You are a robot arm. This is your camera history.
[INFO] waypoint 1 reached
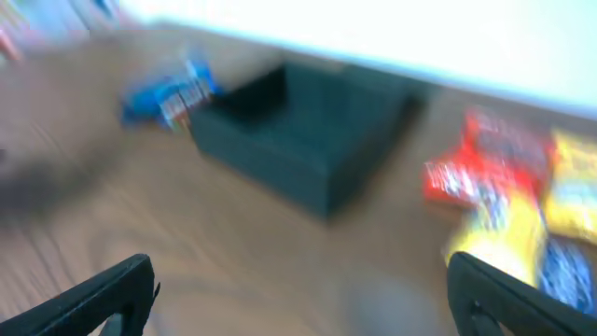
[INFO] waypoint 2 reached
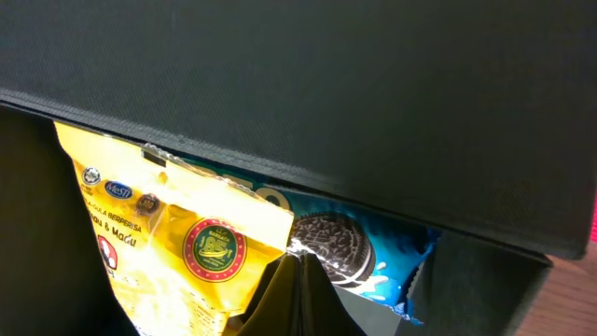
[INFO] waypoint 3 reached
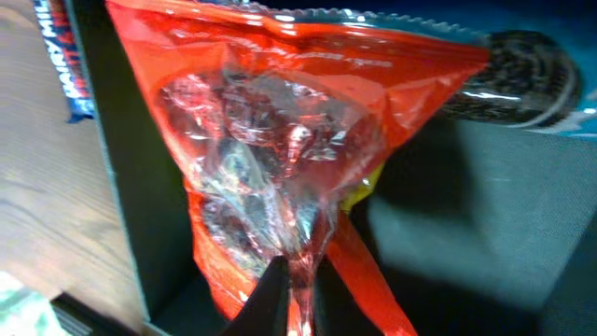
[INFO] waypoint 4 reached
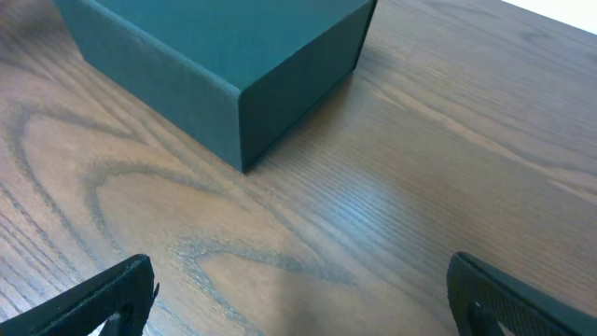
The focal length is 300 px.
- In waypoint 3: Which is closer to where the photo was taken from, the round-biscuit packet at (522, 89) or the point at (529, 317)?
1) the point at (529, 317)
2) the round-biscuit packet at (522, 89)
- 2
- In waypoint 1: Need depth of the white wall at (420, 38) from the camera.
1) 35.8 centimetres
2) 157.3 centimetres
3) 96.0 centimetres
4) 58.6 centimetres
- 4
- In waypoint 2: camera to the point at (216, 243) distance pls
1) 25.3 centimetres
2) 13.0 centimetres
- 2
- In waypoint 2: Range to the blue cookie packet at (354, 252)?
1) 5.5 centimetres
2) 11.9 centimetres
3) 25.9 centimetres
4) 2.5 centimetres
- 2
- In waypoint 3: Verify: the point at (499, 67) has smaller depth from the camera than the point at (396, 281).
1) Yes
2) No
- 1
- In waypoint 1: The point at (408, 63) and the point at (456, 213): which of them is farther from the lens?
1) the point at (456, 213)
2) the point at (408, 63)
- 2
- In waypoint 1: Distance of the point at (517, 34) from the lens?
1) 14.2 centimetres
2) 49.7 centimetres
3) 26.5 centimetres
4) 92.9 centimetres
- 2
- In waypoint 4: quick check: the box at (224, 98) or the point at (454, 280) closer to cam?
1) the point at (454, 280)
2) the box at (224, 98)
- 1
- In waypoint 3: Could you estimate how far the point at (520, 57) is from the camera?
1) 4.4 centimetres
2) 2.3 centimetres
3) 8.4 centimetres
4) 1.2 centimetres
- 3
